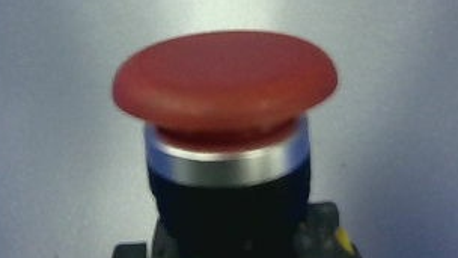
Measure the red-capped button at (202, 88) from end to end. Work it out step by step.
True size ≈ 4.6 cm
Endpoints: (113, 97), (338, 76)
Size in pixels = sqrt((338 - 113)^2 + (97 - 76)^2) = 226 px
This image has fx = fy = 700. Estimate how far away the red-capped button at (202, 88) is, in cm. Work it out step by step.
Distance from the camera = focal length * true size / size in pixels = 700 * 4.6 / 226 = 14.2 cm
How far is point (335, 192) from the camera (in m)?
0.21
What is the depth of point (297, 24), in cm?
20.4
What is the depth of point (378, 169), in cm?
21.3
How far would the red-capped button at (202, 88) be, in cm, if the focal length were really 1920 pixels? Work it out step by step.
Distance from the camera = focal length * true size / size in pixels = 1920 * 4.6 / 226 = 39.1 cm
